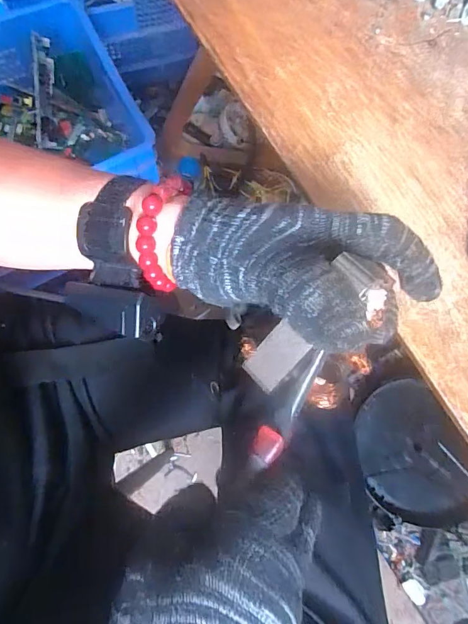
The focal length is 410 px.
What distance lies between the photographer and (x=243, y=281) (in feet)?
0.699

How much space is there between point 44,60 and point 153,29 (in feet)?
1.324

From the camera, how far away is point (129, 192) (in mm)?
248

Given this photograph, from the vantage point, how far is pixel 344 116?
1.161ft

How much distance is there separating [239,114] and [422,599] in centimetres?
126.2

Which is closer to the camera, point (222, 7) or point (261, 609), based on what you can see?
point (261, 609)

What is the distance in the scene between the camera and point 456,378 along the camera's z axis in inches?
12.46

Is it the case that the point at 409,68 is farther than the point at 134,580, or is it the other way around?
the point at 409,68

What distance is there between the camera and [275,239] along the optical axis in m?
0.212

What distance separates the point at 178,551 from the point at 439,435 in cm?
96.0

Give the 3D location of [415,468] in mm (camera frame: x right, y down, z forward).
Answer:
(416, 358, 979)

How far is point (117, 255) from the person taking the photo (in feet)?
0.827

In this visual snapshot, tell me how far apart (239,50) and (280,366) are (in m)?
0.299

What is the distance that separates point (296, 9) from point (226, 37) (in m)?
0.073

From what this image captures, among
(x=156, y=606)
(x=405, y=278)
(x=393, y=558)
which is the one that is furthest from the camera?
(x=393, y=558)

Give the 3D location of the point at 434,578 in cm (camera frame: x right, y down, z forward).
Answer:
(45.0, 60.0, 97.0)

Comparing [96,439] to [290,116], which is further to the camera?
[96,439]

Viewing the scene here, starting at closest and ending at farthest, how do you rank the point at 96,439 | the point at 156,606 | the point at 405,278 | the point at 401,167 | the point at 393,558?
the point at 156,606 < the point at 405,278 < the point at 401,167 < the point at 96,439 < the point at 393,558

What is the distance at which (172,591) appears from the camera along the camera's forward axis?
0.176m

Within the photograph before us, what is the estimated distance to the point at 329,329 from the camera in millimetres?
176

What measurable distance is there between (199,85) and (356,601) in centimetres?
114.4

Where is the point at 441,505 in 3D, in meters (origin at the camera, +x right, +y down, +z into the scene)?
(0.461, 0.429, 0.952)

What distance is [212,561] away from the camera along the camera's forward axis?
0.180 meters
